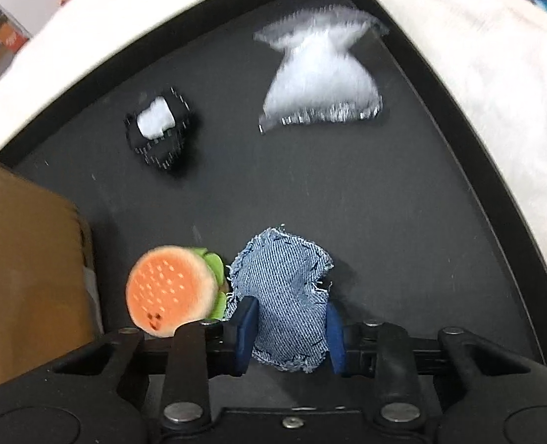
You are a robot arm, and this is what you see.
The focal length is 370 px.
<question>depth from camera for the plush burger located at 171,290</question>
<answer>173 mm.</answer>
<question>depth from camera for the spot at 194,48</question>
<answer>272 mm.</answer>
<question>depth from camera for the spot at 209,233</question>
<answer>211 mm.</answer>
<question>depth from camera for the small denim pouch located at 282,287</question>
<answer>139 mm.</answer>
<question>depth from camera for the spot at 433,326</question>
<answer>155 mm.</answer>
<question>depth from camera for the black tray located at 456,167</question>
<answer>176 mm.</answer>
